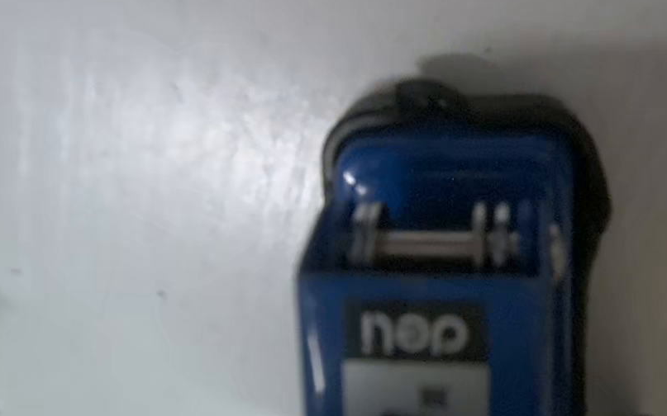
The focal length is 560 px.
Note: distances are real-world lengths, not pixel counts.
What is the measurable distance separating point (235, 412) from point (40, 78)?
0.203 ft

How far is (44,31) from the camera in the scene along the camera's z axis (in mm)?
91

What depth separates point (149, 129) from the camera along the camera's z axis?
0.306ft

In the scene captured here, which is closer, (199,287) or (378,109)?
(378,109)

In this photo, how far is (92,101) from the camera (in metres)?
0.094

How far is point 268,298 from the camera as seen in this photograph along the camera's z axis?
0.336ft

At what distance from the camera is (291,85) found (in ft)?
0.278

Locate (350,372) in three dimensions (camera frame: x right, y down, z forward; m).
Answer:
(0.002, 0.015, 0.057)

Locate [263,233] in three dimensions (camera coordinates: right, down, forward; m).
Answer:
(-0.010, 0.003, 0.097)

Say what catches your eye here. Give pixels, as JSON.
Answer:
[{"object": "stapler", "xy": [439, 258]}]

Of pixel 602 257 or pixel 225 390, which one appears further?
pixel 225 390

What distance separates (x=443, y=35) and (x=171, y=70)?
0.040 meters

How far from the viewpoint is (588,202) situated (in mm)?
76

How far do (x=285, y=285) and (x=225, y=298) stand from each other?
0.011m

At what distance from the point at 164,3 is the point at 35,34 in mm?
20

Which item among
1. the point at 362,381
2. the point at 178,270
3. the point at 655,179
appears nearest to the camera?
the point at 362,381

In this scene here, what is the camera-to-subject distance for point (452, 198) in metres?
0.062

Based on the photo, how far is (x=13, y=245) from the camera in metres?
0.110
